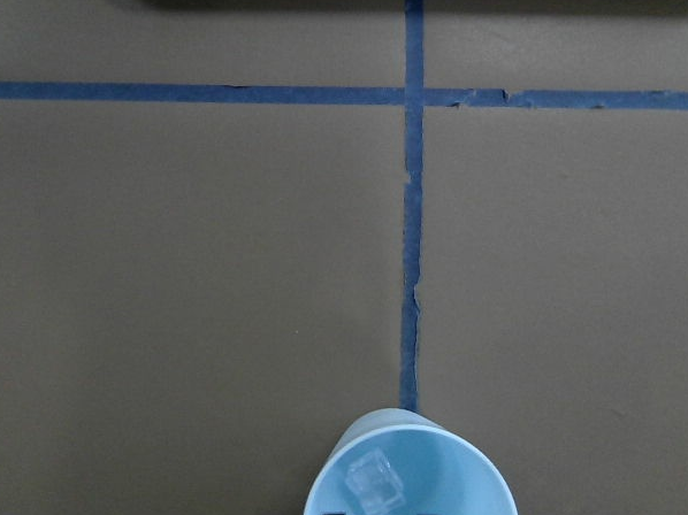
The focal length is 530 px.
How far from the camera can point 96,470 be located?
0.270 metres

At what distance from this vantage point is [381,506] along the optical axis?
26.2 centimetres

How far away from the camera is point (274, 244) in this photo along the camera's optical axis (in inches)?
10.98

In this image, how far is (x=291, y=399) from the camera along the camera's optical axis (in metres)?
0.273

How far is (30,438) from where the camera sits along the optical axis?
0.271m

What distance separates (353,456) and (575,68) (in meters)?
0.234

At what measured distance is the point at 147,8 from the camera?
0.289 metres

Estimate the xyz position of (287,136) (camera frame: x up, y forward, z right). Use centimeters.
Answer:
(6.5, 28.3, -3.0)

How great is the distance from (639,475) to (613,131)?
0.582 feet

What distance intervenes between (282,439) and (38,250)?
16.3cm

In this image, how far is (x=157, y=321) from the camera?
276mm

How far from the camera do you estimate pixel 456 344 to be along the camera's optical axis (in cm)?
27.5

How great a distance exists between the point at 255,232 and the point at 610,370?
196mm

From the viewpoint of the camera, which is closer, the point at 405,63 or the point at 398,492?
the point at 398,492

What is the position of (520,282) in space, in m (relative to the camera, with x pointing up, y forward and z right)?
(-0.013, 0.277, 0.091)

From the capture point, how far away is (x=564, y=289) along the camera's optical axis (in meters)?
0.277

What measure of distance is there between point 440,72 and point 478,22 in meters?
0.035

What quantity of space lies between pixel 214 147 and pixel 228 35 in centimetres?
6.2

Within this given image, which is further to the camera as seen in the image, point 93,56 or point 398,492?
point 93,56

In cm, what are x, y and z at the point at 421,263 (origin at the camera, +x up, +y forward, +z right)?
(-0.3, 27.8, 4.0)
